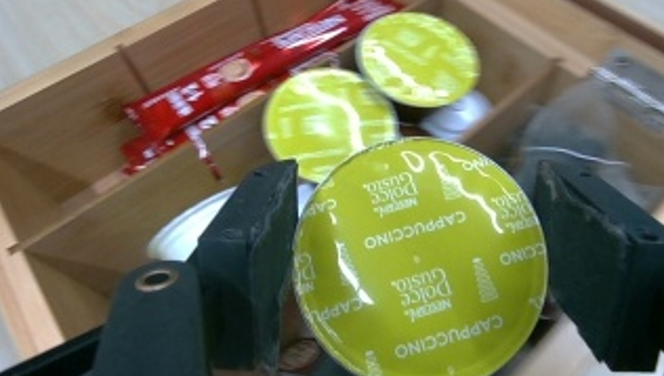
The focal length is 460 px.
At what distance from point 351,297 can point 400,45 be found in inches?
5.65

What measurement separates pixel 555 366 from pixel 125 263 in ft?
0.560

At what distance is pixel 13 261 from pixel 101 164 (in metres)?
0.095

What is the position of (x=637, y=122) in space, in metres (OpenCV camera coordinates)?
(0.123, -0.026, 0.171)

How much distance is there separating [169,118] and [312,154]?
0.250ft

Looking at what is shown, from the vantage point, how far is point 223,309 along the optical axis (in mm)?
72

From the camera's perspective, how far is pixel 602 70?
0.181 meters

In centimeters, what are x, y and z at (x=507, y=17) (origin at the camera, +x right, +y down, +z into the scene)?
(8.2, -7.9, 20.2)

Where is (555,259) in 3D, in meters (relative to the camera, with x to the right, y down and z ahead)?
(0.043, 0.014, 0.084)

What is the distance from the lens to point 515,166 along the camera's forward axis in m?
0.177

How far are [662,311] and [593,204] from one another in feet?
0.062

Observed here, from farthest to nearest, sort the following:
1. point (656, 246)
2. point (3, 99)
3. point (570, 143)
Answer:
point (3, 99) → point (570, 143) → point (656, 246)

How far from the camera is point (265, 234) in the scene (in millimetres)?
73

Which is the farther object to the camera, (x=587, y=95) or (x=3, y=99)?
(x=3, y=99)

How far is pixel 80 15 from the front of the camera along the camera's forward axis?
345 millimetres

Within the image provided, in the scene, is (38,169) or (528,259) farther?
(38,169)

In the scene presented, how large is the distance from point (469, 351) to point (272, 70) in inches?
7.00

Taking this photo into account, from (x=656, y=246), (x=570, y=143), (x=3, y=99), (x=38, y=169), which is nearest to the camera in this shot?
(x=656, y=246)

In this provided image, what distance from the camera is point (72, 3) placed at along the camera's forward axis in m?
0.353

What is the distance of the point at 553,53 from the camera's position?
0.188 metres

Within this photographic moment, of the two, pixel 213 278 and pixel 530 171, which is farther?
pixel 530 171

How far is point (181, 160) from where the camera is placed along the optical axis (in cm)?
18.3

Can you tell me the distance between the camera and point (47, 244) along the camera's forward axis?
172mm
